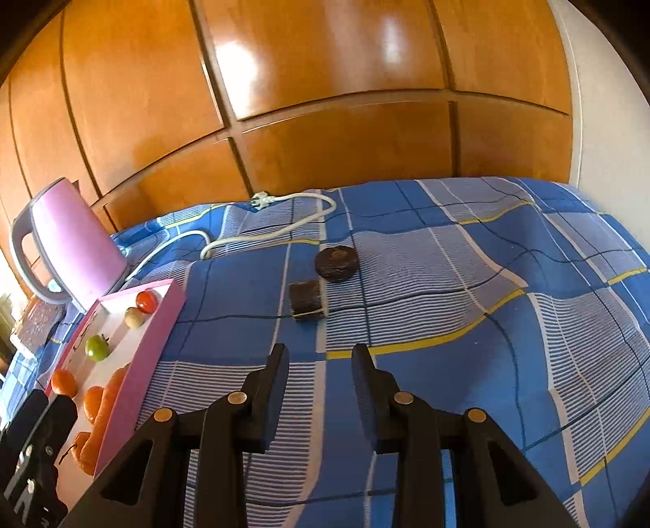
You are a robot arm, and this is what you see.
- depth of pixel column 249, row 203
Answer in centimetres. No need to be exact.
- 43 cm
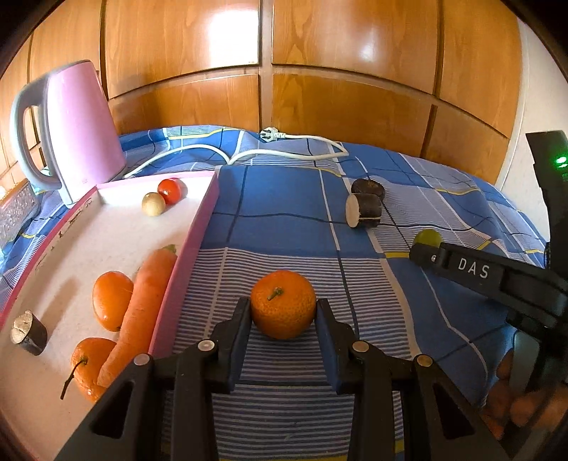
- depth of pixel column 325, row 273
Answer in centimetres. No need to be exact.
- 16 cm
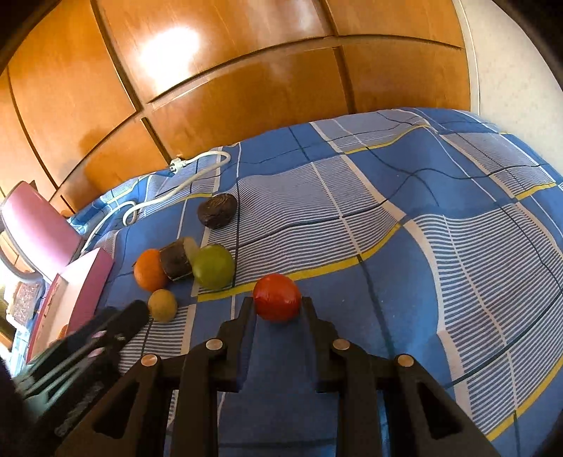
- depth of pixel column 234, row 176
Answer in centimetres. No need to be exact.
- 27 cm
